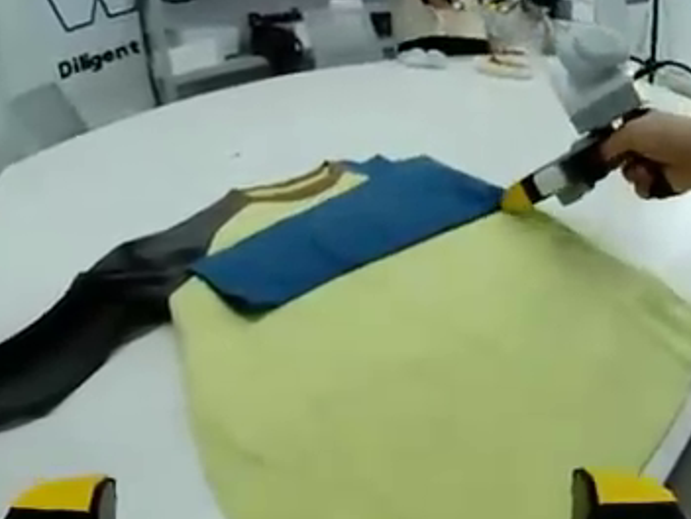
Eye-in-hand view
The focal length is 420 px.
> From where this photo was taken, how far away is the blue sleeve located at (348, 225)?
372 millimeters
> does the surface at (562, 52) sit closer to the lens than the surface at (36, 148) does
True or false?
true
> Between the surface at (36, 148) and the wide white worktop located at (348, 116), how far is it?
1532 millimeters
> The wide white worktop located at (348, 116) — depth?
699 millimeters
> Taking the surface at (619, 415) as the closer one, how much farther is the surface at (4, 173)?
561 millimeters
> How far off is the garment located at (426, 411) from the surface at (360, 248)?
160 millimeters
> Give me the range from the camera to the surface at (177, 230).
382 millimeters
